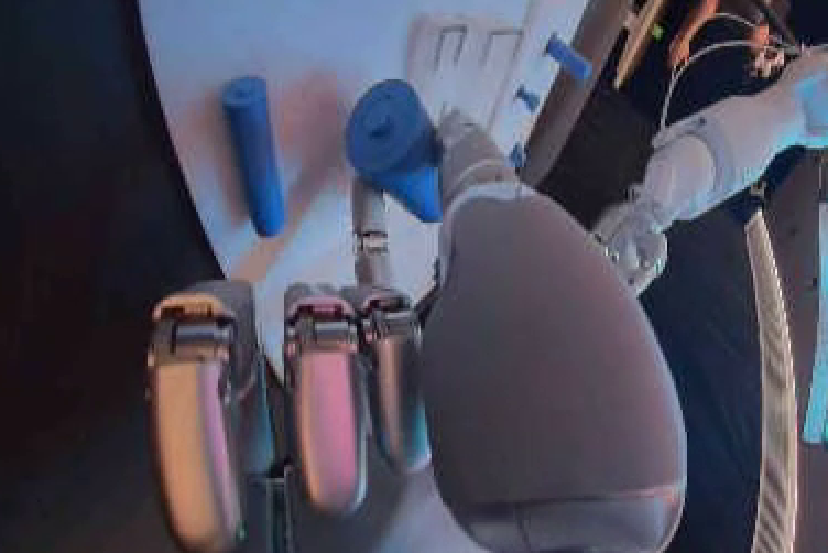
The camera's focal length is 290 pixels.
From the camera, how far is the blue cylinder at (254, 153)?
Roughly 8.5 cm from the viewpoint.

